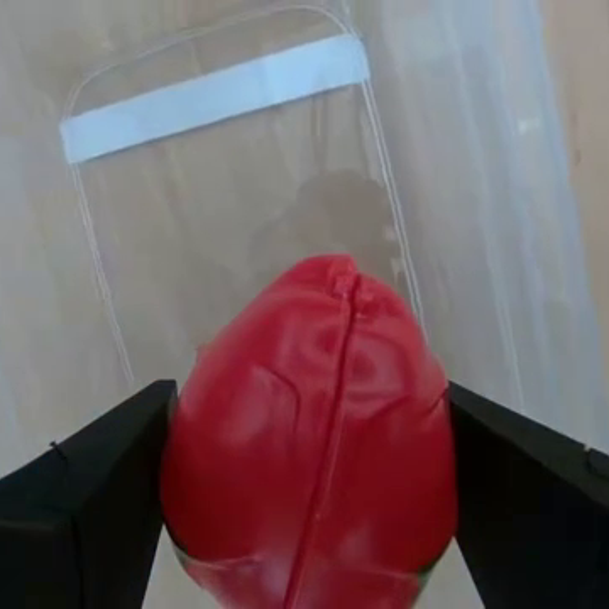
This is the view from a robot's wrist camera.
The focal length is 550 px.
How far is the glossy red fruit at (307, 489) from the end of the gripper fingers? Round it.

Distance is 4 cm.

